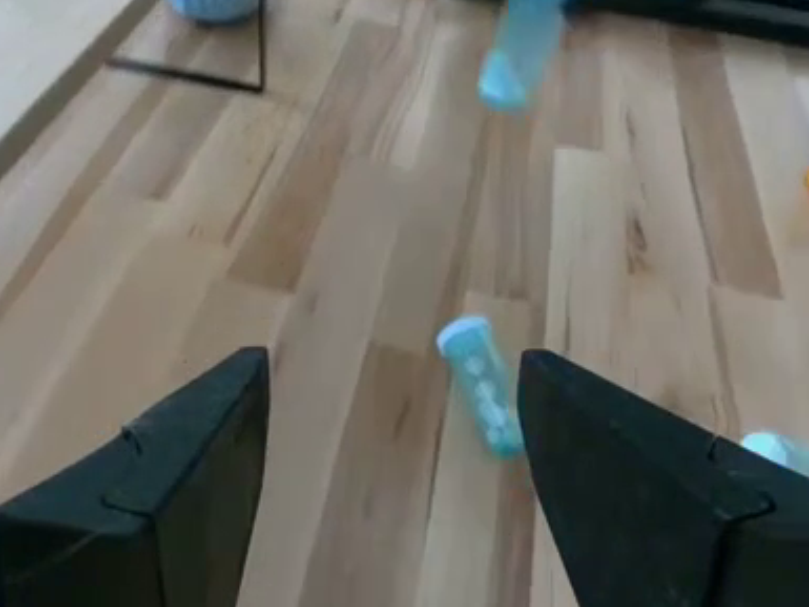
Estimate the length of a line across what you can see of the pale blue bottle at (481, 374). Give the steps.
True size: about 6.7 cm
Opposite edges: (456, 320), (519, 453)
Size in the image = sqrt((519 - 456)^2 + (453 - 320)^2) = 147 px
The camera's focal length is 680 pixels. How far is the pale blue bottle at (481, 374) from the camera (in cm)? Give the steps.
Depth = focal length * true size / size in the image = 680 * 6.7 / 147 = 31.0 cm
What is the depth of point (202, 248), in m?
0.377
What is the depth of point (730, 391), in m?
0.337
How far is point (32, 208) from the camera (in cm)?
38.8
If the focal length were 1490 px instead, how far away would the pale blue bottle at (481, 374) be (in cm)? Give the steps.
Depth = focal length * true size / size in the image = 1490 * 6.7 / 147 = 67.9 cm
